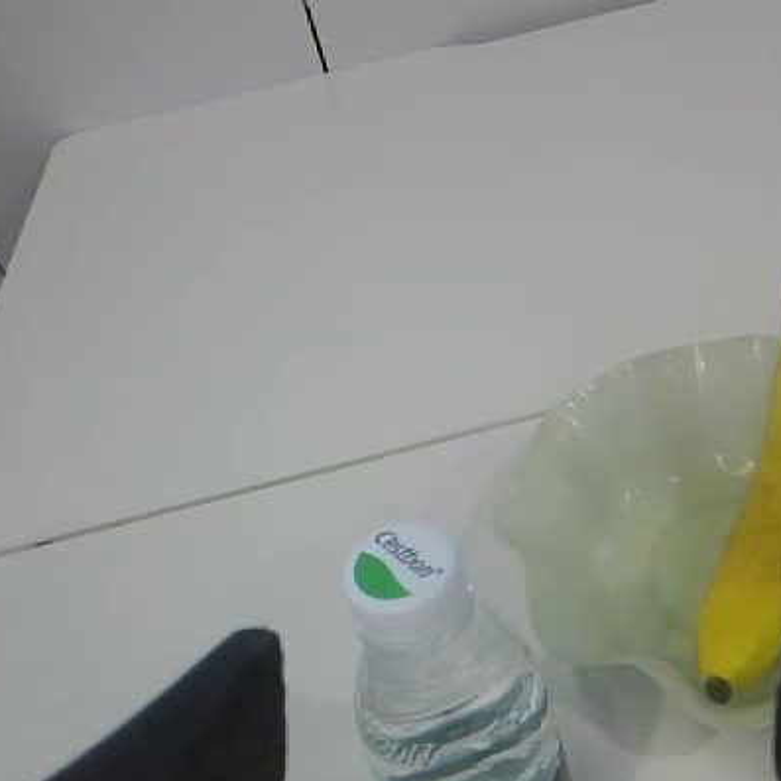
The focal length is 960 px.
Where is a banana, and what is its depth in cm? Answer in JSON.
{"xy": [760, 585], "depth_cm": 39.8}
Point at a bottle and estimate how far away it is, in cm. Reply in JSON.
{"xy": [459, 736], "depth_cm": 27.3}
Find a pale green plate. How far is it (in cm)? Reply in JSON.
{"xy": [620, 500], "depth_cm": 48.3}
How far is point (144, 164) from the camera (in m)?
0.905
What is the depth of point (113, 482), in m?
0.574
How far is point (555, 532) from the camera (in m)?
0.449
